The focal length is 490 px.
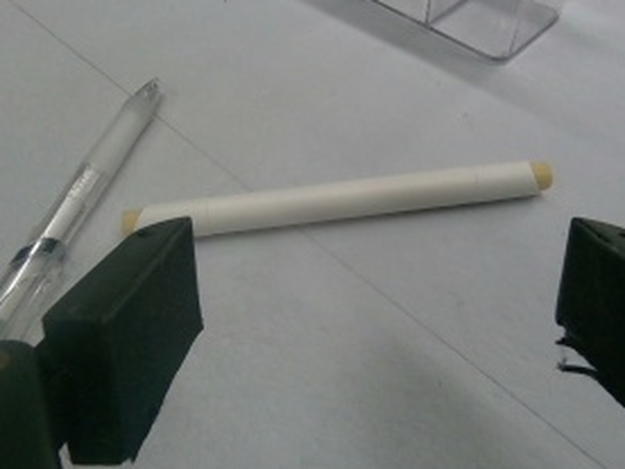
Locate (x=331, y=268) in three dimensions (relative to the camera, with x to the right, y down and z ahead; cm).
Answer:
(0.7, 1.1, 16.4)

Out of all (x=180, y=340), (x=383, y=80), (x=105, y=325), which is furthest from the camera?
(x=383, y=80)

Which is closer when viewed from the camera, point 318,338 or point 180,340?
point 180,340

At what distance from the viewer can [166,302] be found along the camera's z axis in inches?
3.20

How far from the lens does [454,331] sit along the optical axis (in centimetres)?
15.1

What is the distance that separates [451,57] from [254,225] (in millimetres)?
128

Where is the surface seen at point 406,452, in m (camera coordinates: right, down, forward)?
(0.025, 0.058, 0.132)

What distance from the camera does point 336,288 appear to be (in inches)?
6.30

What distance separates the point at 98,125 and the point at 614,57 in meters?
0.236

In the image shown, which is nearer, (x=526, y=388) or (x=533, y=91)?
(x=526, y=388)

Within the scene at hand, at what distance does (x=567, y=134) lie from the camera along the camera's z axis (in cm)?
19.6

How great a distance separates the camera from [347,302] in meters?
0.157

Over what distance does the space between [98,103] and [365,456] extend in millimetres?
177

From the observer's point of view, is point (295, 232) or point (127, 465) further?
point (295, 232)

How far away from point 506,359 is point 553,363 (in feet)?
0.046

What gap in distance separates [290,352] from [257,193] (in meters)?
0.057

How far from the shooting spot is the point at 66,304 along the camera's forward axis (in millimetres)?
67

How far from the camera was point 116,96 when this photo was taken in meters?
0.216

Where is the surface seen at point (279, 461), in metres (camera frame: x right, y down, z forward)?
(-0.008, 0.060, 0.132)

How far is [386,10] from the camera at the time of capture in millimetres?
248

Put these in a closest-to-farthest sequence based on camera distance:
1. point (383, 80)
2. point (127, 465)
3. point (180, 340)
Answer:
point (180, 340) → point (127, 465) → point (383, 80)

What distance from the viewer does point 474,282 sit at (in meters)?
0.160

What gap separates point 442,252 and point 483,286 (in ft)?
0.057
